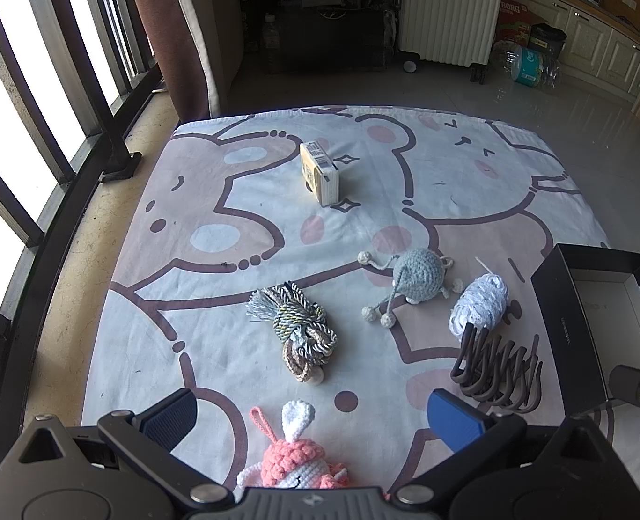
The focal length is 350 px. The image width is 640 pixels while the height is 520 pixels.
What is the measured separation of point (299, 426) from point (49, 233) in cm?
42.2

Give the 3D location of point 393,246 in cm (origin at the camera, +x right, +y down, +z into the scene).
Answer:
(8.3, -1.6, 39.5)

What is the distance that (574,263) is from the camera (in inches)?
13.42

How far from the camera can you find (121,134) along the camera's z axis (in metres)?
0.576

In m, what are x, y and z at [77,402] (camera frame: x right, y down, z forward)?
(-0.312, 0.169, 0.341)

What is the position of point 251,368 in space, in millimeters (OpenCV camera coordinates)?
(-65, 101, 317)

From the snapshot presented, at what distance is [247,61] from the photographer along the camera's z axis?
3.727 feet

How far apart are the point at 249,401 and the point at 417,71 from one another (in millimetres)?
1244

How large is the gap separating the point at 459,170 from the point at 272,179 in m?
0.274

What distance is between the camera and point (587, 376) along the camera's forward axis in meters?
0.249

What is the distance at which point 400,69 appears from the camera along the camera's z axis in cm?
112.9

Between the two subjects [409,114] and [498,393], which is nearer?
[498,393]

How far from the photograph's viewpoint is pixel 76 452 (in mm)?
60

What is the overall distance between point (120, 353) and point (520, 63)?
157.7 cm

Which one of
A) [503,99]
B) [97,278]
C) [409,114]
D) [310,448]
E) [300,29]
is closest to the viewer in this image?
[310,448]

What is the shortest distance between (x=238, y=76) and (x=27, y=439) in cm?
125.0

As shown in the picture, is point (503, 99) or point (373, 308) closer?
point (373, 308)

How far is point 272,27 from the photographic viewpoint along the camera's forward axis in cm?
95.3

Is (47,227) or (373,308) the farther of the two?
(47,227)

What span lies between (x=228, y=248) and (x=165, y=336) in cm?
12.6

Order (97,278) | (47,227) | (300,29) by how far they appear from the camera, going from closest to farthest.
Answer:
(47,227) < (97,278) < (300,29)

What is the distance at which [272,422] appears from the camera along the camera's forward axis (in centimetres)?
28.7

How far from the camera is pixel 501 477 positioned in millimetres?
56
